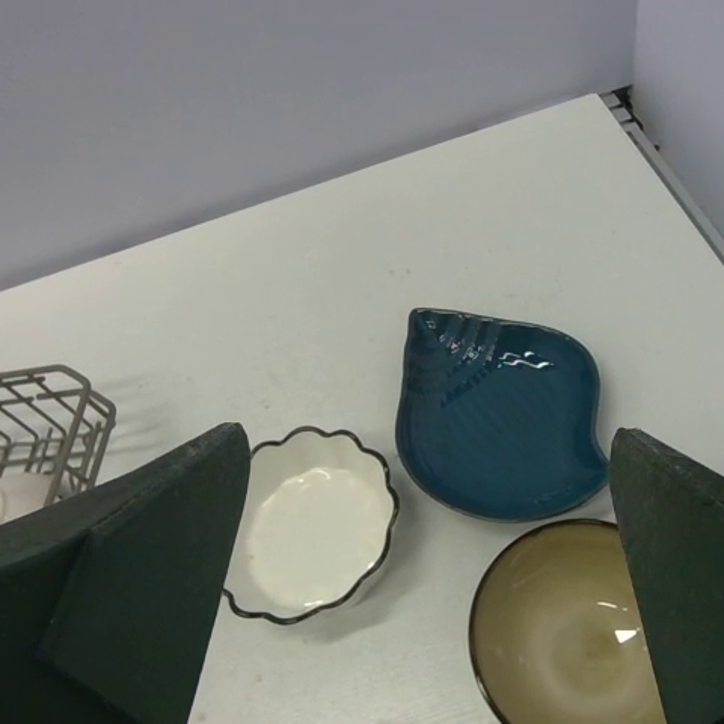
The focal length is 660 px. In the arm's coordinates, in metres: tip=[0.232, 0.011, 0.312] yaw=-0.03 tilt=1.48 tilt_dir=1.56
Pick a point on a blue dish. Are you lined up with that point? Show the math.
Blue dish: at (500, 383)
Spot straight below the gripper: (531, 668)
Error right in the picture: about -0.010 m
Error up in the picture: about 0.207 m
Picture right, in the arm's axes = (cos(yaw), sin(yaw)) = (cos(-0.03), sin(-0.03)) = (1.000, -0.030)
Picture up, in the arm's axes = (-sin(yaw), cos(yaw)) = (0.030, 1.000)
Move = error right * picture right + error up * picture up = -0.010 * (1.000, -0.030) + 0.207 * (0.030, 1.000) = (-0.004, 0.207) m
Goal = tip + move = (0.232, 0.011) + (-0.004, 0.207) = (0.228, 0.218) m
Distance to move = sqrt((-0.004)^2 + 0.207^2) = 0.207 m
Lined up (within 0.02 m)? 0.207 >= 0.02, so no
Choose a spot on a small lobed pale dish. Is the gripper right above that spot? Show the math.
Small lobed pale dish: at (323, 504)
Spot straight below the gripper: (531, 668)
Error right in the picture: about -0.149 m
Error up in the picture: about 0.122 m
Picture right, in the arm's axes = (cos(yaw), sin(yaw)) = (cos(-0.03), sin(-0.03)) = (1.000, -0.030)
Picture up, in the arm's axes = (-sin(yaw), cos(yaw)) = (0.030, 1.000)
Move = error right * picture right + error up * picture up = -0.149 * (1.000, -0.030) + 0.122 * (0.030, 1.000) = (-0.145, 0.126) m
Goal = tip + move = (0.232, 0.011) + (-0.145, 0.126) = (0.087, 0.137) m
Distance to move = sqrt((-0.145)^2 + 0.126^2) = 0.192 m
Lined up (within 0.02 m)? 0.192 >= 0.02, so no
